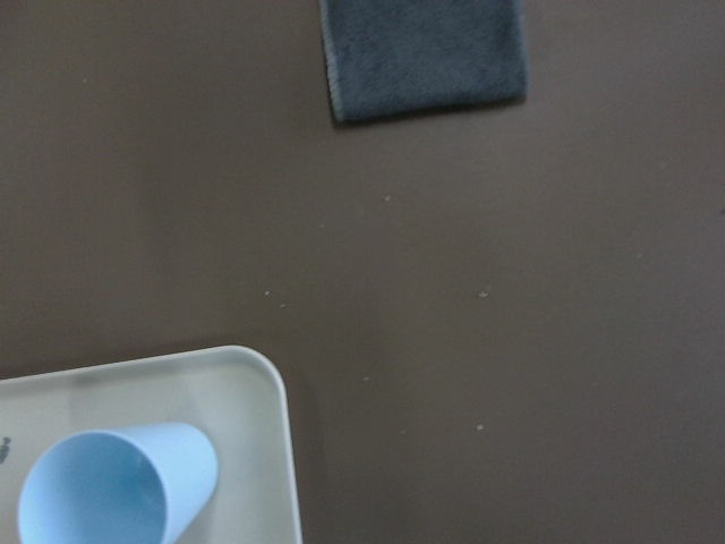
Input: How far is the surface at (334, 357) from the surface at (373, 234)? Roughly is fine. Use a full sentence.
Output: The 3D distance between the surface at (334, 357) and the surface at (373, 234) comes to 8 cm.
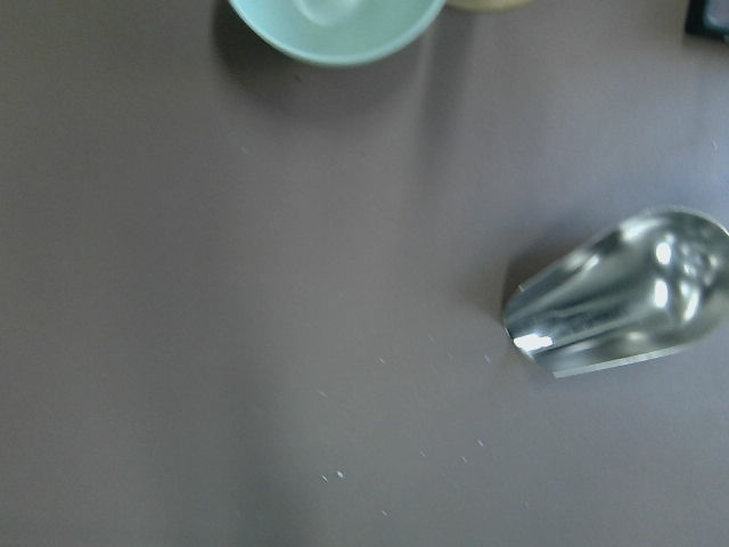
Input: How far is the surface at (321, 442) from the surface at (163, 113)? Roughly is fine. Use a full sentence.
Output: The 3D distance between the surface at (321, 442) and the surface at (163, 113) comes to 24 cm.
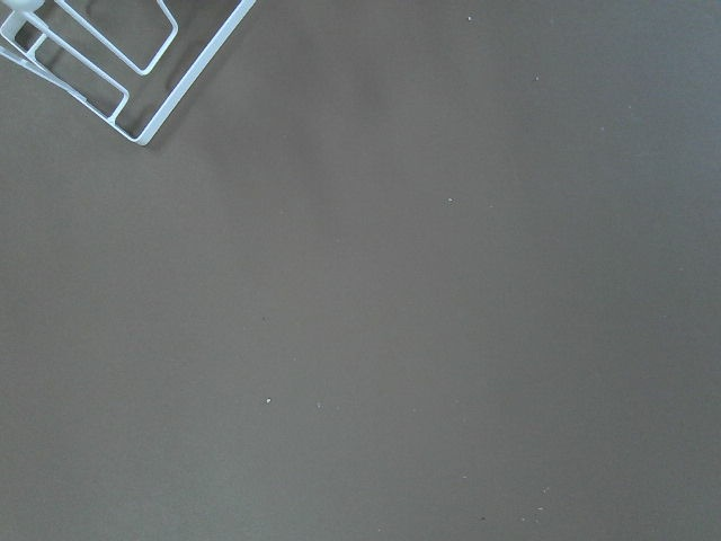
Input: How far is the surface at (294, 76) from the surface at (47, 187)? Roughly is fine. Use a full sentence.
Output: The 3D distance between the surface at (294, 76) and the surface at (47, 187) comes to 20 cm.
